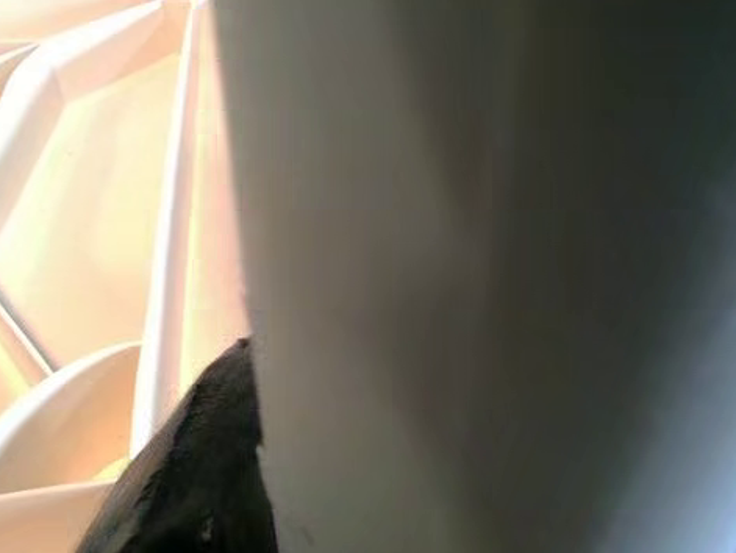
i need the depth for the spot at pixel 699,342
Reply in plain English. The estimated depth of the spot at pixel 699,342 from the camera is 5 centimeters.
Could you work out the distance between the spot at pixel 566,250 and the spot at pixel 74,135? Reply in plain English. The estimated distance from the spot at pixel 74,135 to the spot at pixel 566,250 is 26 centimeters.
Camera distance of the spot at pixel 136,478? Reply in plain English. The spot at pixel 136,478 appears at a camera distance of 6 centimeters.
